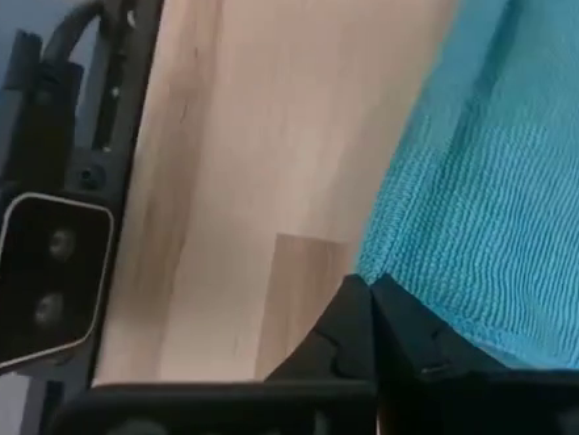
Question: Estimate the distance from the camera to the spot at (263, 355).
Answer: 6 inches

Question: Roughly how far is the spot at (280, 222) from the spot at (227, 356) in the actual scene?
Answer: 2 inches

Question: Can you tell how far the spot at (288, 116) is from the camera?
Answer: 6 inches

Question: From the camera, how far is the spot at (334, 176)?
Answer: 6 inches

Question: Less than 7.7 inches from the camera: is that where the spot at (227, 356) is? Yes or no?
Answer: Yes

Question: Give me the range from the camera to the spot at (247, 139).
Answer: 6 inches

